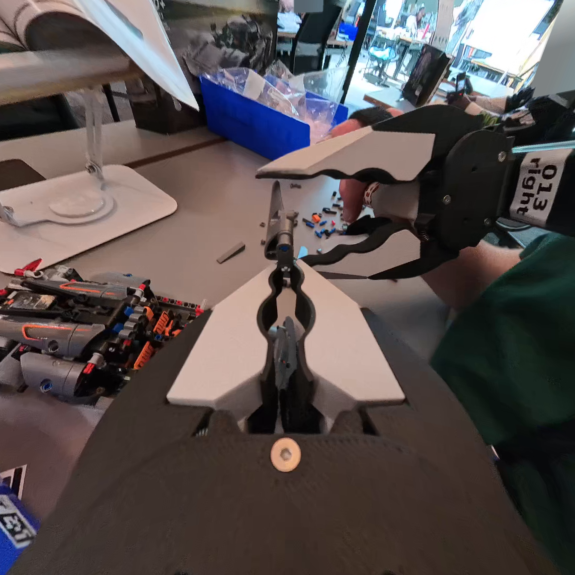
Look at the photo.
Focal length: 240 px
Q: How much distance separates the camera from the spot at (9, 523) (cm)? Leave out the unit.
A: 14.0
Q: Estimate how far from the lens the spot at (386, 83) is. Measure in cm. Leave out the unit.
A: 484.4
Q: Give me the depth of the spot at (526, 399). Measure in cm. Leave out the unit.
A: 16.9
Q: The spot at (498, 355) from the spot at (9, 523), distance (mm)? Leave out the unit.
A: 351
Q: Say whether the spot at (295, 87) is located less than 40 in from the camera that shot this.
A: Yes
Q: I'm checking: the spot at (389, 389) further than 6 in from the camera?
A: No
